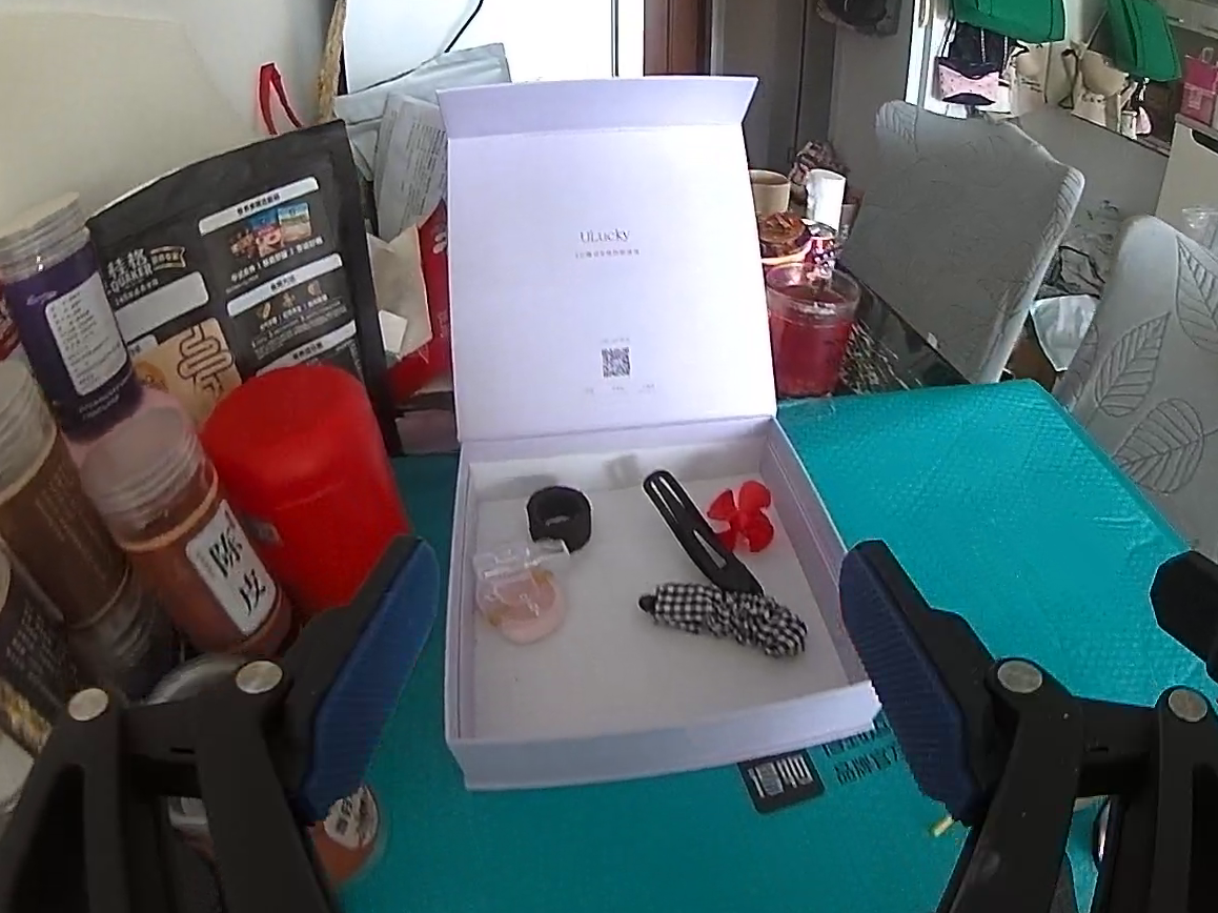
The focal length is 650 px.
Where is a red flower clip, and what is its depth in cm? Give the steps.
Location: (743, 516)
Edge pixels: (734, 493), (758, 551)
Apparent size = sqrt((758 - 734)**2 + (551 - 493)**2) = 63 px
True size ~ 4.1 cm
Depth = focal length * true size / apparent size = 650 * 4.1 / 63 = 42.3 cm
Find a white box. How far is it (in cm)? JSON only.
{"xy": [603, 227], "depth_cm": 44.3}
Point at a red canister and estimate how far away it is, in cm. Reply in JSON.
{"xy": [299, 455], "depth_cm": 27.9}
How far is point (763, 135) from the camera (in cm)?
332.4
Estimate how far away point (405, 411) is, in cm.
47.8
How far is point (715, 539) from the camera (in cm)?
39.2
